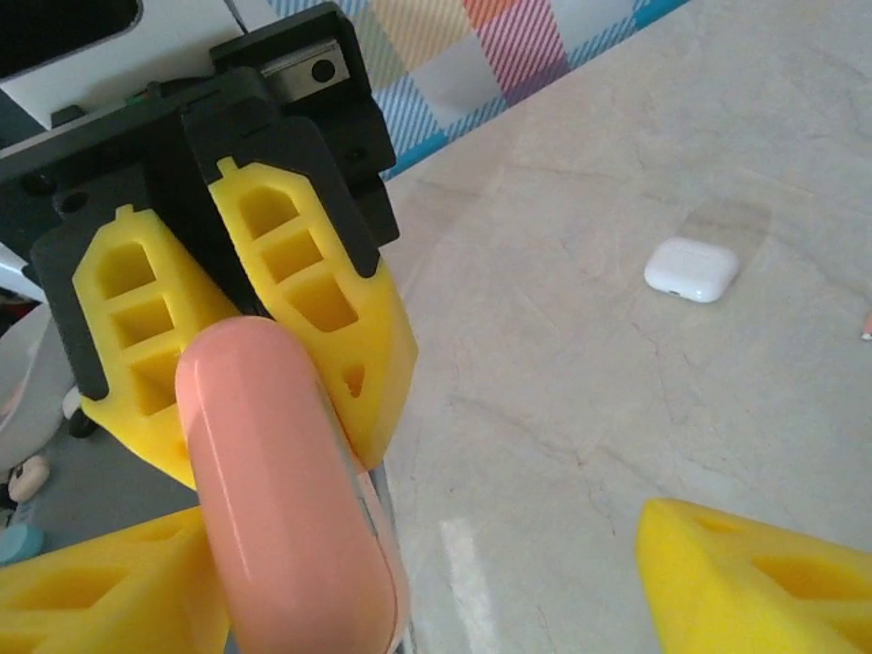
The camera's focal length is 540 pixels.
which way does the pinkish-orange charging case at x=297, y=527 need to move to get to the white charging case at x=698, y=271? left or right?
=> right
With this view, which vertical direction should the gripper go to avoid bumping into the pinkish-orange charging case at x=297, y=527?
=> down
With the pinkish-orange charging case at x=297, y=527 as the fixed target, is the white charging case at x=698, y=271 moved down or up in the image?
=> down
Is the white charging case at x=698, y=271 closer to the camera or farther from it than the pinkish-orange charging case at x=297, y=527?
=> farther
